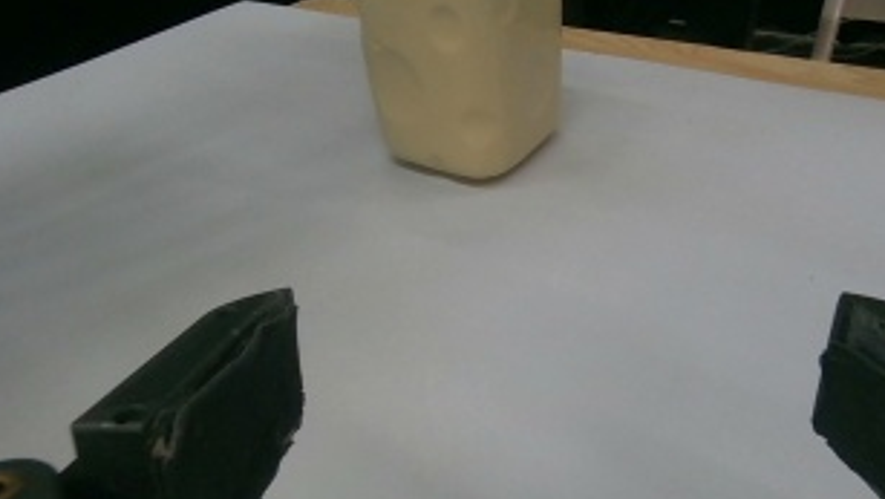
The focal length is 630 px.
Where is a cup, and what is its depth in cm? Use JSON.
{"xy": [456, 4], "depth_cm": 26.3}
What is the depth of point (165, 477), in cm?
6.1
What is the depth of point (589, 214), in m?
0.298
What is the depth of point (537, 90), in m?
0.318
